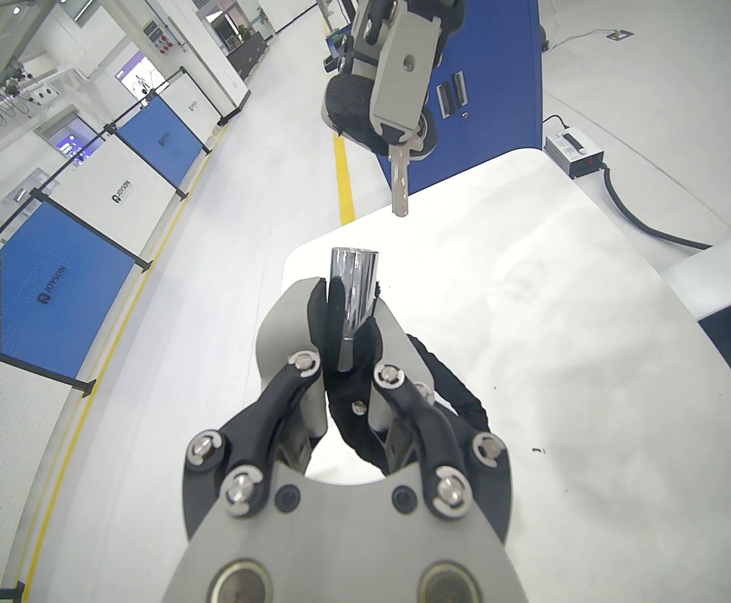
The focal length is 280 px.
Check which of the spot at <148, 281> and the lock at <353, 274> is farther from the camera.

Comparing how far the spot at <148, 281> and the lock at <353, 274> are from the camera, the farther is the spot at <148, 281>.

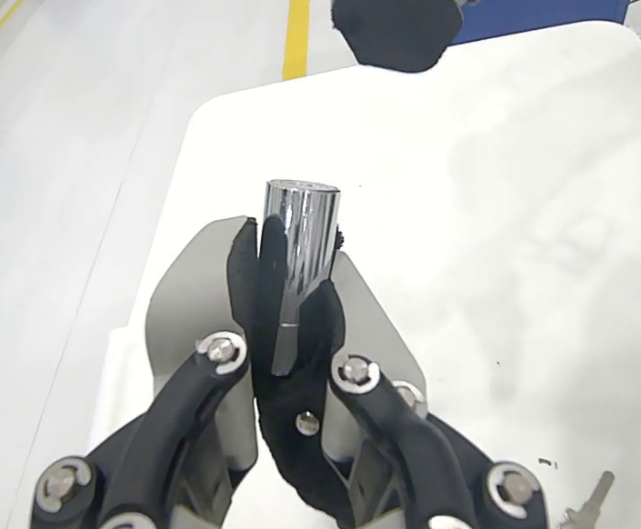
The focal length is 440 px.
Check which of the spot at <546, 37> and the spot at <330, 225> is farther from the camera.

Comparing how far the spot at <546, 37> and the spot at <330, 225> are from the camera, the farther is the spot at <546, 37>.

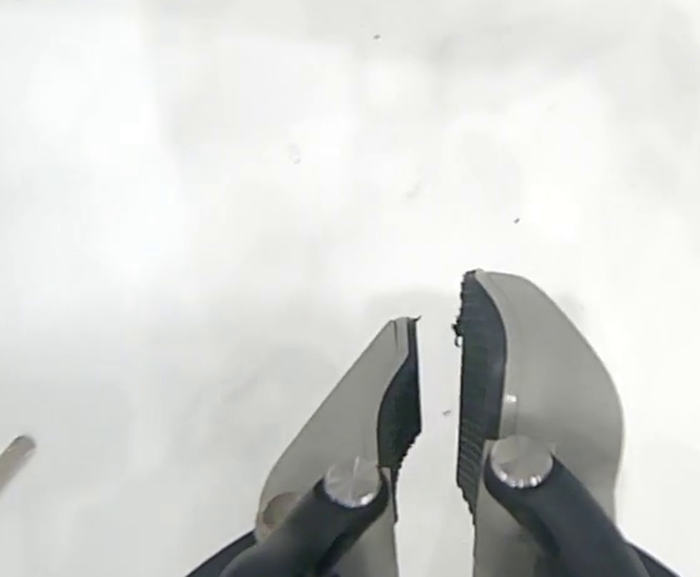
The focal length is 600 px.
Check which of the spot at <441, 294> and the spot at <150, 41> is farther from the camera.

Comparing how far the spot at <441, 294> and the spot at <150, 41> are from the camera, the farther is the spot at <150, 41>.

